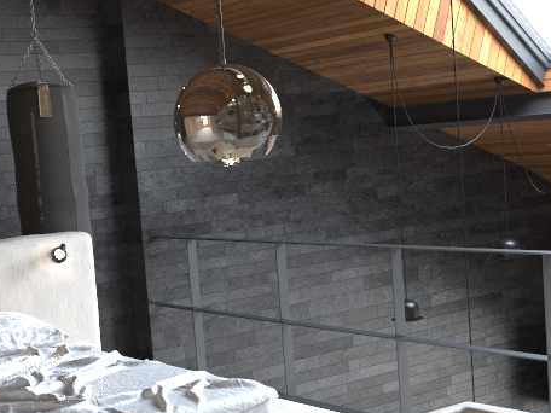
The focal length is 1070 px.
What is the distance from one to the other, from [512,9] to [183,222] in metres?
2.64

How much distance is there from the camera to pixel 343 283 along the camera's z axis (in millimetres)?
8485

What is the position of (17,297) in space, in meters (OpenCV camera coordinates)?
(-1.30, 0.46, 5.30)

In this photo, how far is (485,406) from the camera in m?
3.57

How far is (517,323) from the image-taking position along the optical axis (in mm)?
9784

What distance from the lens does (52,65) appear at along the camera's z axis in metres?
7.12

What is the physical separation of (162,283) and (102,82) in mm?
1450

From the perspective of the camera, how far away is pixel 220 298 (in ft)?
25.4

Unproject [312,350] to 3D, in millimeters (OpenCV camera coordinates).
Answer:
(282, 1113, 8288)

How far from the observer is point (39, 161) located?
20.3 ft

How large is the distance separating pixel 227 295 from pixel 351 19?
7.02 ft

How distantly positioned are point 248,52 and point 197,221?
1.31 m

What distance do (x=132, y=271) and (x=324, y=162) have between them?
1.82 meters

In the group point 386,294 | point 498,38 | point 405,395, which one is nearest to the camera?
point 405,395

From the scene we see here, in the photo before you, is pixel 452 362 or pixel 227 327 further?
pixel 452 362

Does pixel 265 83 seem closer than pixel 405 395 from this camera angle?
Yes

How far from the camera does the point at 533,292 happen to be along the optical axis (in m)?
9.92

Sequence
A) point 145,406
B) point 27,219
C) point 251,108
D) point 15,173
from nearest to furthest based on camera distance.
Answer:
point 251,108 → point 145,406 → point 27,219 → point 15,173

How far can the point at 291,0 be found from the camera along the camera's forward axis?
6.92 metres

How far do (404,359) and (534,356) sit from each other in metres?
0.85

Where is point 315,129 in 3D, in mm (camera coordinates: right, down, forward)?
(301, -581, 8302)

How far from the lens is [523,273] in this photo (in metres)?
9.83
